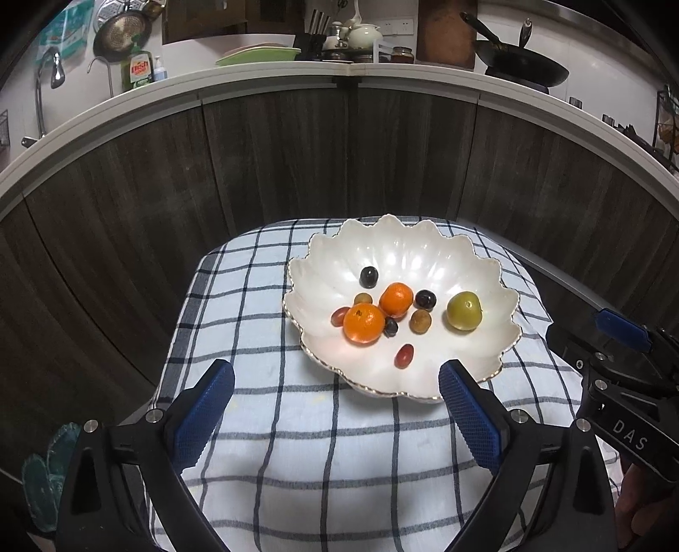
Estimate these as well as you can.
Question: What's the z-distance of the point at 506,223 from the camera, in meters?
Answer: The point at 506,223 sits 0.534 m from the camera.

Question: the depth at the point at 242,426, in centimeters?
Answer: The point at 242,426 is at a depth of 22.8 cm.

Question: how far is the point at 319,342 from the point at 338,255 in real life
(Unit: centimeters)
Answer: The real-world distance between the point at 338,255 and the point at 319,342 is approximately 14.3 cm.

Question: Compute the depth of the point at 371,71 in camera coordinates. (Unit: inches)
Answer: The point at 371,71 is at a depth of 20.0 in.

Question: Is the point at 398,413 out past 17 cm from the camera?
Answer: yes

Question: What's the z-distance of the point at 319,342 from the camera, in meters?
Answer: The range from the camera to the point at 319,342 is 0.271 m.

